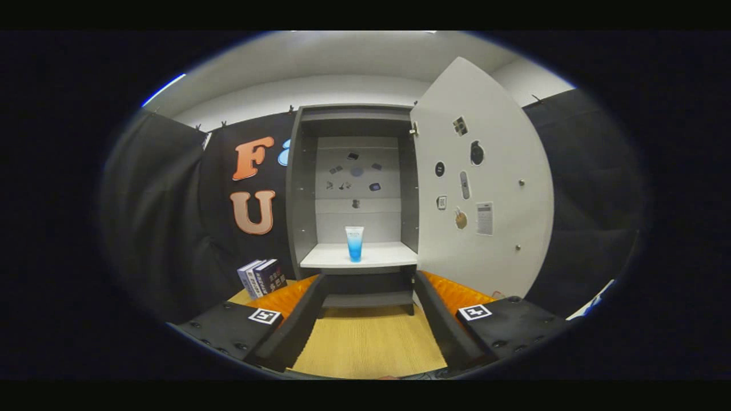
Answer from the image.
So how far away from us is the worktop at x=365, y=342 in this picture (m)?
0.440 meters or so.

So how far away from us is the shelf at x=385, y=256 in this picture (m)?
0.637 meters or so.

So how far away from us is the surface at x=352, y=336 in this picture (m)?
0.474 meters or so.

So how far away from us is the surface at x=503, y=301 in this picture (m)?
0.073 meters or so.

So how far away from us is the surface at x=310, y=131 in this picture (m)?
0.670 meters or so.

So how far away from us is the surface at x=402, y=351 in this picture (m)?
0.391 meters or so.

